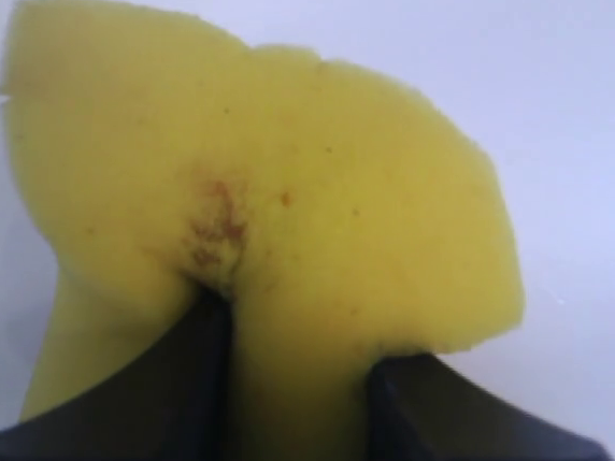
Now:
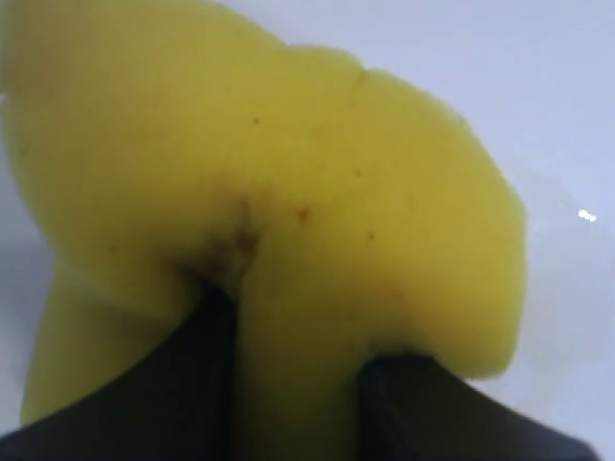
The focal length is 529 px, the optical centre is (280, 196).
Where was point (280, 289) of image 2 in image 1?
moved
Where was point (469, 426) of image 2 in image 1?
on the gripper
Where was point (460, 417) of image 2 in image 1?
on the gripper
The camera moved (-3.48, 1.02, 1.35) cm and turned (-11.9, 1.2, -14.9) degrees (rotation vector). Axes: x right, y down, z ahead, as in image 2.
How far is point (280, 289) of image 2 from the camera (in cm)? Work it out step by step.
Same point in image 1: it moved, so can't triangulate
Estimated depth ≈ 8.9 cm
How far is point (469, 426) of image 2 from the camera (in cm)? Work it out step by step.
Same point in image 1: it moves with the camera, so can't triangulate
Estimated depth ≈ 6.2 cm
